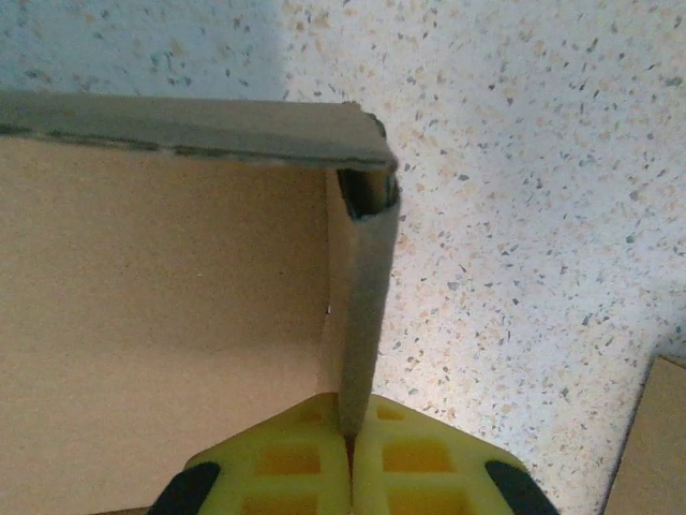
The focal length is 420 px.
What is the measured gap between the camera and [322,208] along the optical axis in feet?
0.422

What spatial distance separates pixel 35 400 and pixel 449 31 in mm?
180

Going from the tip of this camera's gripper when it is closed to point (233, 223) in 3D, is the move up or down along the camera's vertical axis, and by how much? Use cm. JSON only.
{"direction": "up", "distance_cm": 4.6}

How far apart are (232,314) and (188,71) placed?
0.248 feet

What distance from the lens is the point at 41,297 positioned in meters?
0.122

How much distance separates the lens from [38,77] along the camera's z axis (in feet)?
0.388

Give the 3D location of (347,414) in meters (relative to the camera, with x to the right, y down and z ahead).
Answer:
(0.001, 0.026, 0.071)

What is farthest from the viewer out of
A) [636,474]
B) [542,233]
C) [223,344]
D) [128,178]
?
[636,474]

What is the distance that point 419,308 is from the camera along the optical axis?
154 mm

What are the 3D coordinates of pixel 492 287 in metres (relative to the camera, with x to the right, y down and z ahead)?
(0.056, 0.010, 0.159)

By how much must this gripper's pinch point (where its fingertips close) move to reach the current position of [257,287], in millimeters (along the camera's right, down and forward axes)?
(-29, -27, 41)

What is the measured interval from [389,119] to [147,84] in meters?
0.076

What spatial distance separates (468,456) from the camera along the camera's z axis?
0.064m

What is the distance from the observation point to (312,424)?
7.6 cm

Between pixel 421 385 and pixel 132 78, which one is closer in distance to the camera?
pixel 132 78

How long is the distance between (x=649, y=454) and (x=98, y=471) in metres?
0.217

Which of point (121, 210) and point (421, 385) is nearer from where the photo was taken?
point (121, 210)

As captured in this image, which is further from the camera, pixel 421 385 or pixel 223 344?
pixel 421 385

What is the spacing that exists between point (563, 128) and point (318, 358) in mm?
122

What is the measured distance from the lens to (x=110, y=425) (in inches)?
5.51

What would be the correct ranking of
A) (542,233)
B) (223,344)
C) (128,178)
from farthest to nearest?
(542,233), (223,344), (128,178)

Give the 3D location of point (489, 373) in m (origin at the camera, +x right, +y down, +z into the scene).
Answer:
(0.057, 0.044, 0.165)

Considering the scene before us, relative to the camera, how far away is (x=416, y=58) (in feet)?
0.453

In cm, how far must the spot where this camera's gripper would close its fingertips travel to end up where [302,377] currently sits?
5.6

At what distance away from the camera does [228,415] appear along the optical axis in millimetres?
147

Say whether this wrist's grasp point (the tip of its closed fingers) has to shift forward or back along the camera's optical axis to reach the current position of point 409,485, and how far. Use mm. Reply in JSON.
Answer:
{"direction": "back", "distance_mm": 35}
